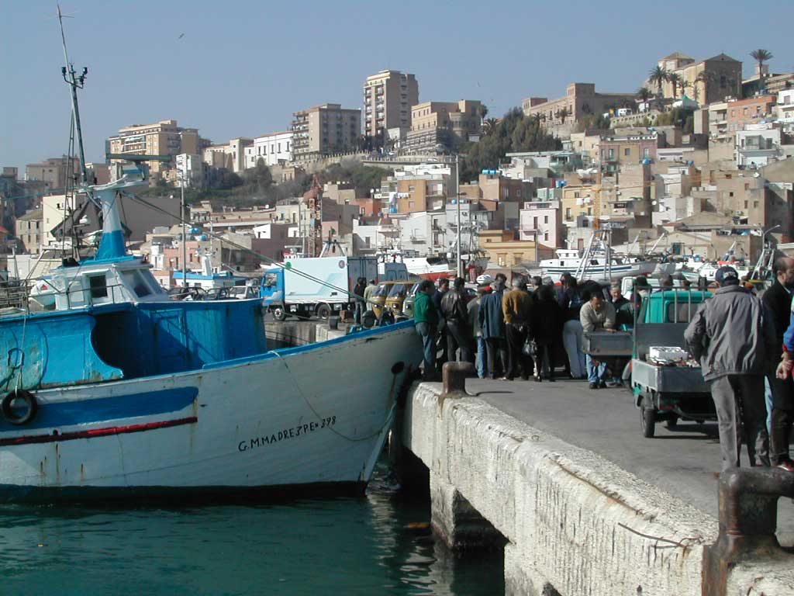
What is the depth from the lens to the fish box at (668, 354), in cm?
1002.3
